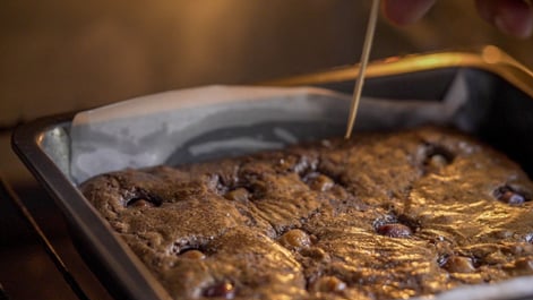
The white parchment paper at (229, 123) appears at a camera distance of 69.2 cm.
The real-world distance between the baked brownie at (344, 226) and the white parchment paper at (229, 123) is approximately 9.4 cm.
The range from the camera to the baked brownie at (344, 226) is 63.2 cm.
